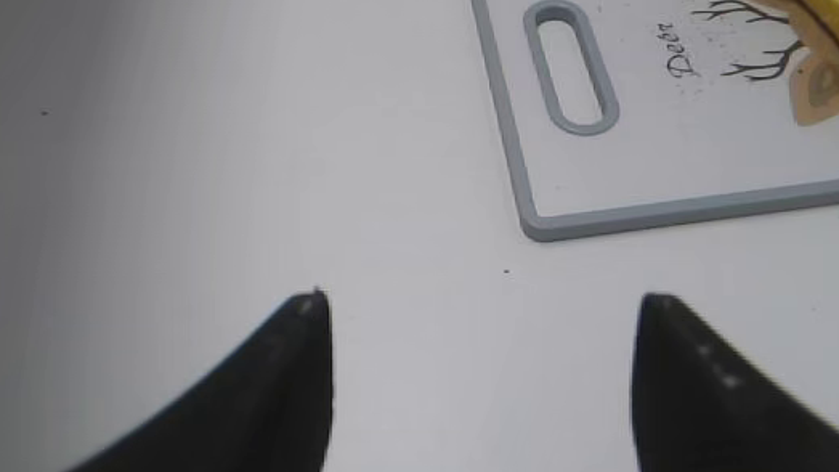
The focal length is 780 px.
Input: Should the end effector go left or right so it's aligned with the board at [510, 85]?
[a] right [b] left
Output: [a] right
Input: Tell me how much farther the gripper must advance to line up with the board.
[a] 33.7 cm [b] 20.2 cm [c] 56.4 cm [d] 12.1 cm
Output: [a] 33.7 cm
